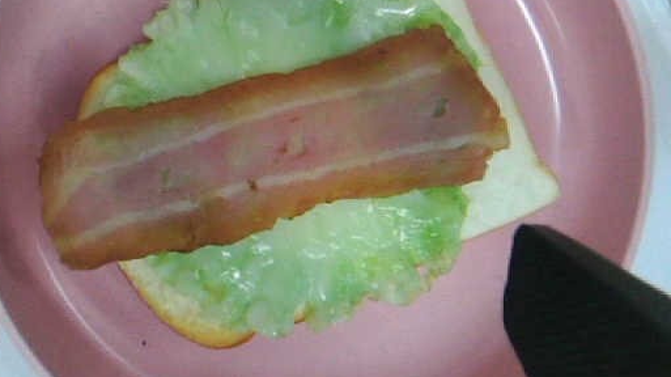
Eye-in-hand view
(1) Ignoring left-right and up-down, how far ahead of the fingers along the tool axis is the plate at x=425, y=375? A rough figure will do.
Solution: 7 centimetres in the pointing direction.
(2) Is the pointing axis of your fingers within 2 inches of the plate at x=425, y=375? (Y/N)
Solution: N.
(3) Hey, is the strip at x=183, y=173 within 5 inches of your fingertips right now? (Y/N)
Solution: Y.
